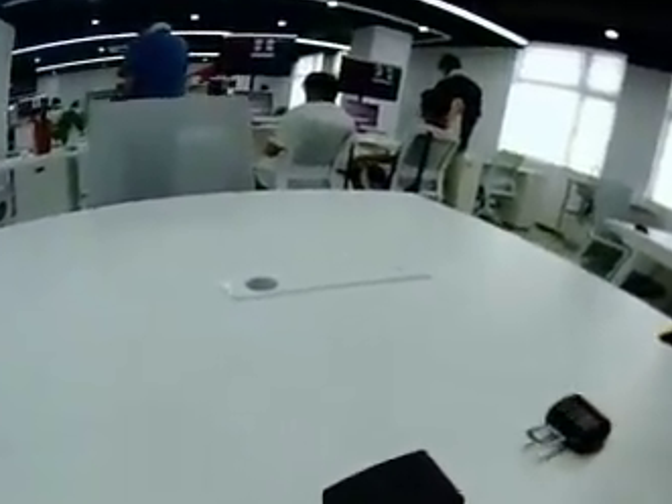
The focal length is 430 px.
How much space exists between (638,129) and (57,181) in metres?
5.41

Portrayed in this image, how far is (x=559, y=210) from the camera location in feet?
15.49

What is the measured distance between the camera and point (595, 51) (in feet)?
14.13

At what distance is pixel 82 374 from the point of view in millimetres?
327

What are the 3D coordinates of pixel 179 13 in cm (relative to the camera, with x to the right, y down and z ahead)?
(-226.9, -360.6, 531.3)

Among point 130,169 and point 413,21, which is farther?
point 413,21

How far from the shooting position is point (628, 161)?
404.0cm

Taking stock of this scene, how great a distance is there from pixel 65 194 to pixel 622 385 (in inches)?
112.69

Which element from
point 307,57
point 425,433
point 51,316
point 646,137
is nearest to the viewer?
point 425,433

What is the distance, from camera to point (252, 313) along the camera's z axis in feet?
1.52

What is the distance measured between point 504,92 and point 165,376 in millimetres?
6189

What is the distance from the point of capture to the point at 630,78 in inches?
155.91

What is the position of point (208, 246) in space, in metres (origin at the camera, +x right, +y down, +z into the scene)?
(-0.201, -0.014, 0.662)

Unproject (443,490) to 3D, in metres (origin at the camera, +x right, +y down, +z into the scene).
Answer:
(0.063, 0.137, 0.217)

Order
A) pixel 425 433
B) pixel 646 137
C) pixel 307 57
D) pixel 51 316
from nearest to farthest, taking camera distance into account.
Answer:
pixel 425 433
pixel 51 316
pixel 646 137
pixel 307 57

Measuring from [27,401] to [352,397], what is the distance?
287mm

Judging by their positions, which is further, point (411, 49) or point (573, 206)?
point (411, 49)

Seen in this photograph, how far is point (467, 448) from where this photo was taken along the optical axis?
0.29m

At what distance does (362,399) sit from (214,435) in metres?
0.13

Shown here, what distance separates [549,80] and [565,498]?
19.451 ft

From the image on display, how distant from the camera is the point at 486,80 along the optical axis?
5.76 metres

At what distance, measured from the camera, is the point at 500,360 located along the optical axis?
42.7cm
